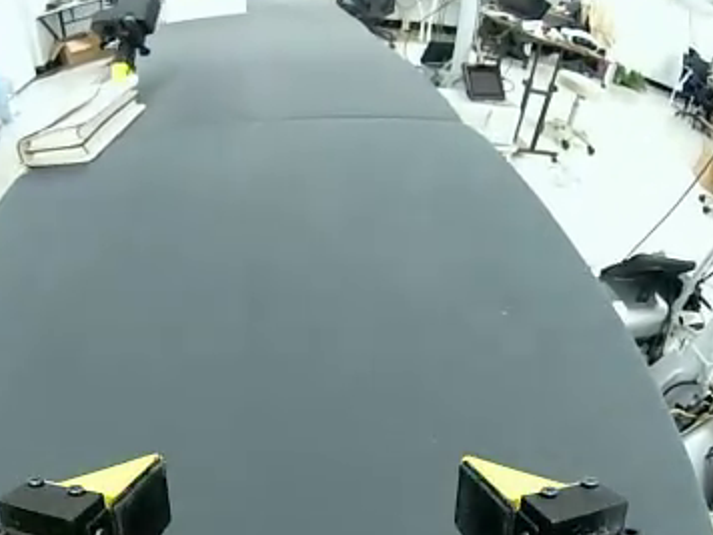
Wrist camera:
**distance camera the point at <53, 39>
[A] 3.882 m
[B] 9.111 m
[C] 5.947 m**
A

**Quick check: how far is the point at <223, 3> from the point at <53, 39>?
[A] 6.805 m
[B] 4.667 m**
B

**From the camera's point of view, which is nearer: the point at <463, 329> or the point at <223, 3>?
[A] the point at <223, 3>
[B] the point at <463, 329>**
B

